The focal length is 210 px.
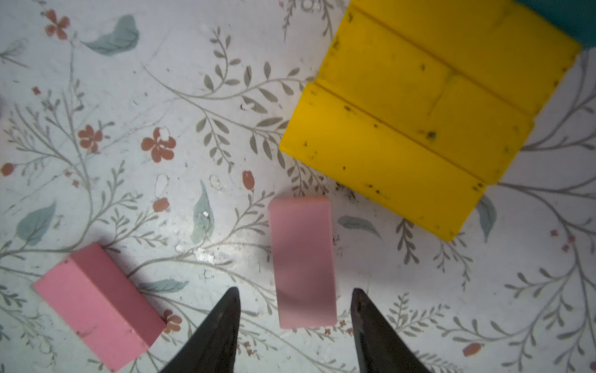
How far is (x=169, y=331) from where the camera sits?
0.125 m

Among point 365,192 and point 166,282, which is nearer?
point 365,192

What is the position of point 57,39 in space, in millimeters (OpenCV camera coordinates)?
(-115, -64, 100)

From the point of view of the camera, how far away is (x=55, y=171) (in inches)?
4.36

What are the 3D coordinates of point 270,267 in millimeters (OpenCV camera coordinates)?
(-14, 44, 116)

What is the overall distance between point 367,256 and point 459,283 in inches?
2.14

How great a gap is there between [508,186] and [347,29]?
0.109 meters

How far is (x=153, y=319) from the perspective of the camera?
11.9 cm

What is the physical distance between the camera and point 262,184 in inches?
4.29

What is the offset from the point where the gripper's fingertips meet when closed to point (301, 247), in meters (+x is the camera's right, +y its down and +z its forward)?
(0.002, -0.023, 0.002)

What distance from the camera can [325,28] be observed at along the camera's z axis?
0.318ft

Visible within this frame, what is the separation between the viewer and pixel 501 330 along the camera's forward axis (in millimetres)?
120

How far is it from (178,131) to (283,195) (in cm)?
6.2

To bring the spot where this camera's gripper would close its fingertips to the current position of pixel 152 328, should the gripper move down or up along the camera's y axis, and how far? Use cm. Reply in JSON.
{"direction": "down", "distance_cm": 2.5}

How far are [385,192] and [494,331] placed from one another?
109mm

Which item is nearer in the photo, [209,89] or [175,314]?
[209,89]

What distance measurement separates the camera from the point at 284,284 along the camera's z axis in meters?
0.099

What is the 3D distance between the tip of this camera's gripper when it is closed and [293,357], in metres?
0.056

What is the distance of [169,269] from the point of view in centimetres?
11.8

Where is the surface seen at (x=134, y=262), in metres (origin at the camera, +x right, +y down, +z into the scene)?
(-0.091, 0.042, 0.118)

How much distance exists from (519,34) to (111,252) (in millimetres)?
216

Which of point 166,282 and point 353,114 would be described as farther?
point 166,282

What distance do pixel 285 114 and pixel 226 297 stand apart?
81 mm

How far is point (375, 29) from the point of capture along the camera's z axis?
83 mm

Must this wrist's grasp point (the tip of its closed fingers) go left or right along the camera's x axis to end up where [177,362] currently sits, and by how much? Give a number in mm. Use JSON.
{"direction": "left", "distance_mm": 34}
